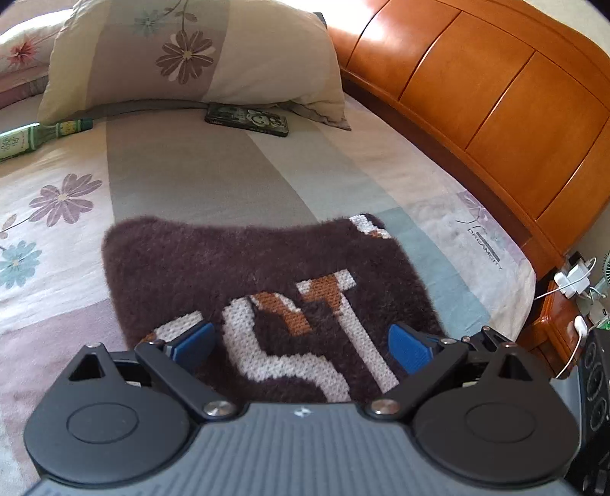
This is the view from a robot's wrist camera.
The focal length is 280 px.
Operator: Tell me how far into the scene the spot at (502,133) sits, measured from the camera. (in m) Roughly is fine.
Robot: 0.51
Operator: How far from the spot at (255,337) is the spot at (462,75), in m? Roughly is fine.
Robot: 0.79
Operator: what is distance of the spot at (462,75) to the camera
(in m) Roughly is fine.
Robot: 0.54
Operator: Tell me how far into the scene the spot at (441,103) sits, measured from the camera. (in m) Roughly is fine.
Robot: 0.62
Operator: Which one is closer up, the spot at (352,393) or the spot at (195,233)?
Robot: spot at (352,393)
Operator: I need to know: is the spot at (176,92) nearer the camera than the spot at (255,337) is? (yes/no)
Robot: no
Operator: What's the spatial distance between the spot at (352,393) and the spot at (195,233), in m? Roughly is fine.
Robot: 0.16
